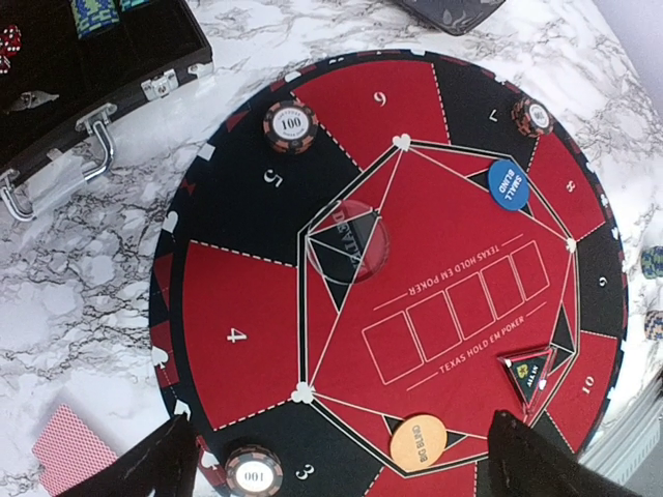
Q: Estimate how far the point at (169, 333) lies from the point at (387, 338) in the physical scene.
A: 15.7 cm
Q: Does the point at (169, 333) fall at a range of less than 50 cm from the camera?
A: Yes
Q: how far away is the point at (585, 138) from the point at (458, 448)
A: 37.4 cm
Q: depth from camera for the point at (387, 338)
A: 25.1 cm
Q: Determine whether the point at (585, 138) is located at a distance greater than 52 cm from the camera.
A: No
